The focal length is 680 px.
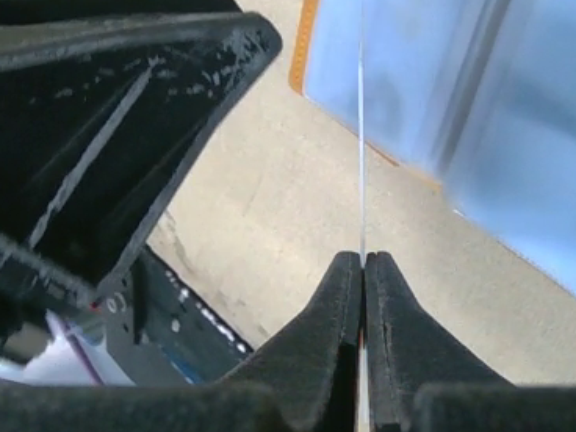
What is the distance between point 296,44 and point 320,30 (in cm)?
1.8

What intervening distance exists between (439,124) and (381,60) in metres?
0.03

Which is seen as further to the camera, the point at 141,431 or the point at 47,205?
the point at 47,205

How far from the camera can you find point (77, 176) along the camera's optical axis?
0.535ft

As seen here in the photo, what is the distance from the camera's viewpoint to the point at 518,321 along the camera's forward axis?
0.22m

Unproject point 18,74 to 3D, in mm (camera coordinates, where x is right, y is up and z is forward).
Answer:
(-55, 29, 146)

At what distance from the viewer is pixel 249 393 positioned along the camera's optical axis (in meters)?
0.04

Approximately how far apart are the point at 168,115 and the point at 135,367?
0.35m

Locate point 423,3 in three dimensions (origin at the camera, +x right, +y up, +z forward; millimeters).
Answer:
(39, 61, 192)

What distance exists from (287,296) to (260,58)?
0.548 feet

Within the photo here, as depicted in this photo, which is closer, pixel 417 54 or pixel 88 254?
pixel 88 254

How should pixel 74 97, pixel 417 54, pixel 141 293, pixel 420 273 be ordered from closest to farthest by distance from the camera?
pixel 74 97 < pixel 417 54 < pixel 420 273 < pixel 141 293

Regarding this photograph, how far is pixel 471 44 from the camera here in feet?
0.60

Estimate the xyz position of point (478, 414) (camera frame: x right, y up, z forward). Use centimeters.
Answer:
(0.9, -1.0, 3.3)

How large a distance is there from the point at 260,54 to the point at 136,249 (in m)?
0.06

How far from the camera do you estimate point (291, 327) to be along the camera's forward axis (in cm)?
10.1

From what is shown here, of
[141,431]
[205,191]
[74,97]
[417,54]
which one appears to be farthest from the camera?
[205,191]

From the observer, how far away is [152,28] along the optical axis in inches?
6.14

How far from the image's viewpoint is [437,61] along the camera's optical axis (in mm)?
195

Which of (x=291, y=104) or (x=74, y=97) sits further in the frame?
(x=291, y=104)

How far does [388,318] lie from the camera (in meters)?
0.10

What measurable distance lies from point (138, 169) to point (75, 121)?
0.068ft

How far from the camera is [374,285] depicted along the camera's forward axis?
11.9 cm
